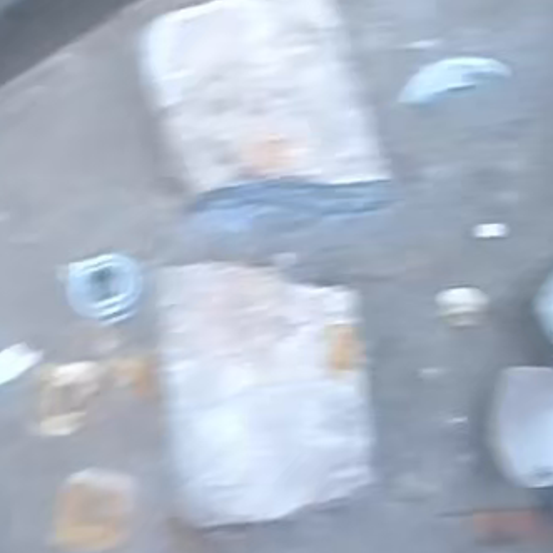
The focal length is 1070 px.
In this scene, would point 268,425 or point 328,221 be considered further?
point 328,221

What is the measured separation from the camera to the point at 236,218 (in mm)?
617

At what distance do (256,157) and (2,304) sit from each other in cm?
17.4

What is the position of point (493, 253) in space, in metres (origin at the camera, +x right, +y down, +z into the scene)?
(0.127, -0.014, 0.624)

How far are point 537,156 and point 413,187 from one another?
7.6 cm

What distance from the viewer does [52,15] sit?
65.0cm

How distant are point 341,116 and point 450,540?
0.244 metres

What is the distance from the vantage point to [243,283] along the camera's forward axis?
574 millimetres

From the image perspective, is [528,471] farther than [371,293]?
No

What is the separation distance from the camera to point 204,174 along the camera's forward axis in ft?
1.888

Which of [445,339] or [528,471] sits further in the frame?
[445,339]

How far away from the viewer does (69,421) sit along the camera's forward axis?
610 mm

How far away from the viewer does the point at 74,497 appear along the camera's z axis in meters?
0.601

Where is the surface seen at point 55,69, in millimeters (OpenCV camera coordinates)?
(-129, -122, 645)

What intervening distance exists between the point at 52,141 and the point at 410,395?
25.5 centimetres

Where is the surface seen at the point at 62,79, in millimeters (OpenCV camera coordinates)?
(-125, -115, 642)

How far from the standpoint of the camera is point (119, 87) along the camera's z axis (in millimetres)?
639

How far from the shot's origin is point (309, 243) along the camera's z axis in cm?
61.6

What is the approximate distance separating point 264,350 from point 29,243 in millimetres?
165

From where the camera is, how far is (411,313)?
61.5 cm

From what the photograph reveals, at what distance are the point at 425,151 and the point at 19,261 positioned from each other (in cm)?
24.5
